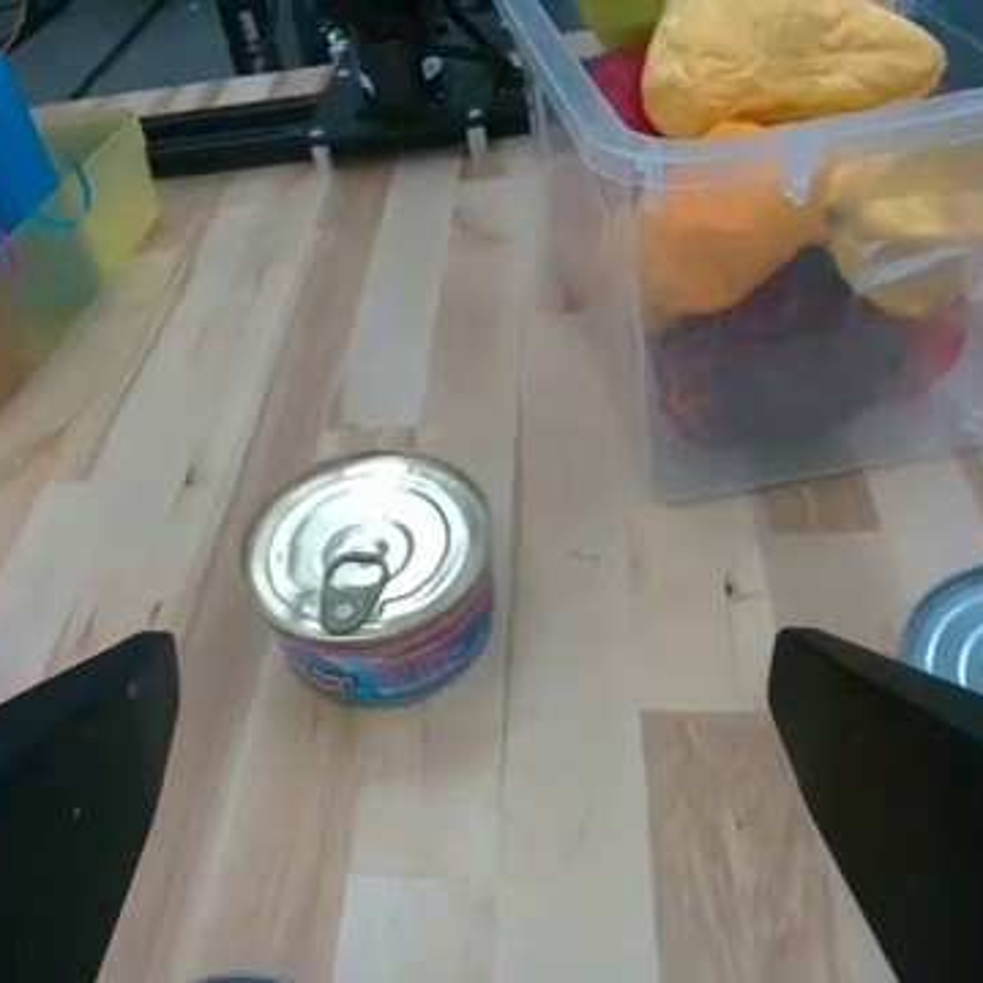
**Question:** Do you know how wide the tin can at <369, 582> is? Measure in cm. Digits only.
**Answer:** 8.1

**Question:** How far away does the tin can at <369, 582> sit from the point where this was shot? Measure in cm. Digits only.
**Answer:** 28.9

